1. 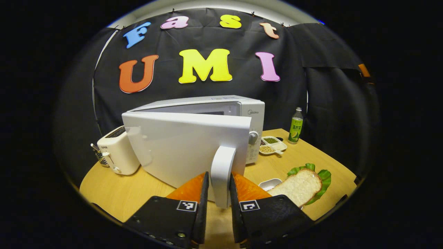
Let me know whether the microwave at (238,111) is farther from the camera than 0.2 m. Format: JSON {"value": true}
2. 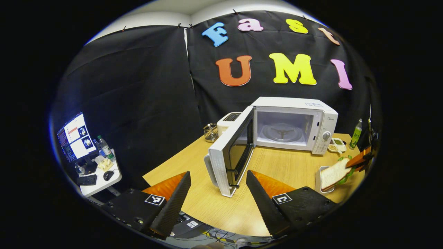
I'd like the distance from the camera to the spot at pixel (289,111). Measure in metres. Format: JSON {"value_m": 0.379}
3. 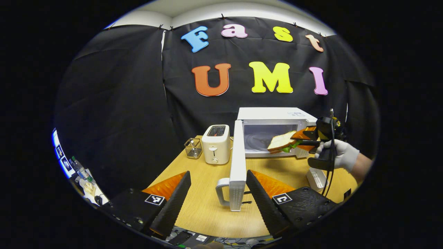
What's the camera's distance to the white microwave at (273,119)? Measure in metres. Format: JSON {"value_m": 0.427}
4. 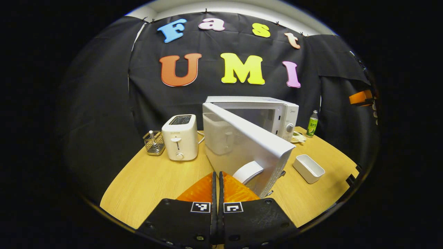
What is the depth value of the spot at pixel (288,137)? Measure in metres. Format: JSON {"value_m": 0.444}
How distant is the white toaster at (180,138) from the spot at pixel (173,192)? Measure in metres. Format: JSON {"value_m": 0.203}
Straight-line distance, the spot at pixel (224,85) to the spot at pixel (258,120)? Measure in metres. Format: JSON {"value_m": 0.384}
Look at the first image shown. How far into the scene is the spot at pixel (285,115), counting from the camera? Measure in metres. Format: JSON {"value_m": 0.740}
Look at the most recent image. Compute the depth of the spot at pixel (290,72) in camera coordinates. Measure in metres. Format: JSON {"value_m": 0.712}
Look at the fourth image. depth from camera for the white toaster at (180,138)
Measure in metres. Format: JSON {"value_m": 0.354}
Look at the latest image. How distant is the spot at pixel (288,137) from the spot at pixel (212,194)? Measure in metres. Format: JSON {"value_m": 0.480}
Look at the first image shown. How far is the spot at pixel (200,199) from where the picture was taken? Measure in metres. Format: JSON {"value_m": 0.074}
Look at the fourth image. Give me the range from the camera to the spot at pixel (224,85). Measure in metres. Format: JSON {"value_m": 0.733}
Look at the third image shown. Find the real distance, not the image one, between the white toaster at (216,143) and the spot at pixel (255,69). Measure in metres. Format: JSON {"value_m": 0.673}
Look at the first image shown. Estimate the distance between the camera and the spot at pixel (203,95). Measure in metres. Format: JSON {"value_m": 0.653}
